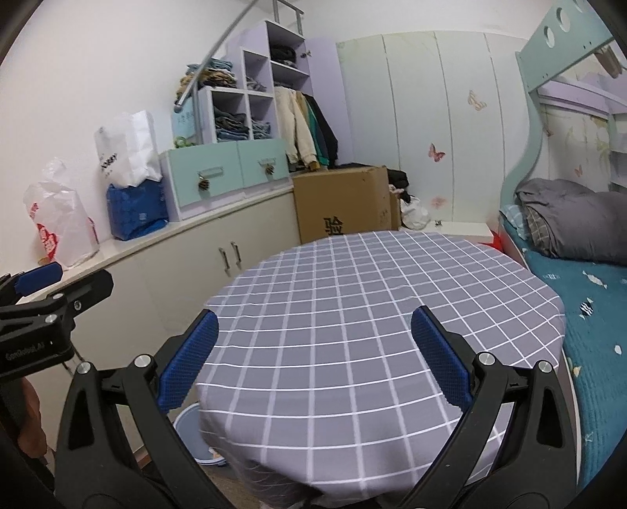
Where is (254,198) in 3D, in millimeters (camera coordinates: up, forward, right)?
(195, 1094, -278)

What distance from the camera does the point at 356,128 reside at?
1672 millimetres

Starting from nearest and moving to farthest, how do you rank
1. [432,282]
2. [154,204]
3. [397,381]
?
[397,381] < [432,282] < [154,204]

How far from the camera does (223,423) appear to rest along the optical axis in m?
0.167

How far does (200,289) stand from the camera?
2.752 ft

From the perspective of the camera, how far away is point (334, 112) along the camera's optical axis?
1.634 metres

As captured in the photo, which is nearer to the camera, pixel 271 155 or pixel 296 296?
pixel 296 296

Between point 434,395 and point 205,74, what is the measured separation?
1.360 meters

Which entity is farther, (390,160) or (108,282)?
(390,160)

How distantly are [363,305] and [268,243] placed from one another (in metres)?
0.898

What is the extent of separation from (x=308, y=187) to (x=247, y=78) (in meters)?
0.806

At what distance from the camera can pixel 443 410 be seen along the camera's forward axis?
0.148 metres

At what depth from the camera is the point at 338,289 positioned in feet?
1.261

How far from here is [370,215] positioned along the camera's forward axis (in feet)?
3.748

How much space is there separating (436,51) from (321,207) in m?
1.438

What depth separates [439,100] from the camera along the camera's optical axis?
4.290ft

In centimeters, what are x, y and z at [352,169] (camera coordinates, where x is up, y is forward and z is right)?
(35.4, 116.5, 19.3)
